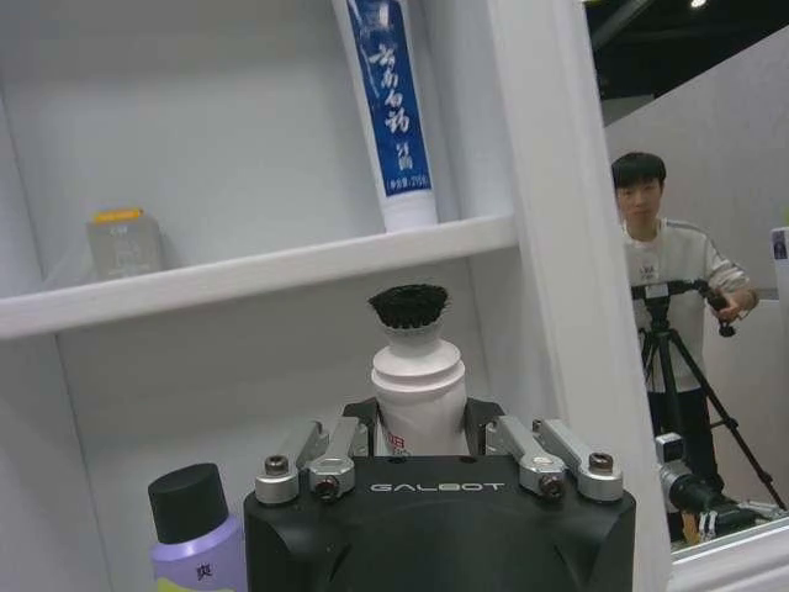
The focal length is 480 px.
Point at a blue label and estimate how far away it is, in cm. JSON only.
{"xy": [391, 112], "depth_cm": 27.6}
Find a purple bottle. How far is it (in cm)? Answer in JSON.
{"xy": [196, 543], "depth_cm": 23.0}
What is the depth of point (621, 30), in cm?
362.1
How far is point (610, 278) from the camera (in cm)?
23.0
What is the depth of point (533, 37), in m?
0.22
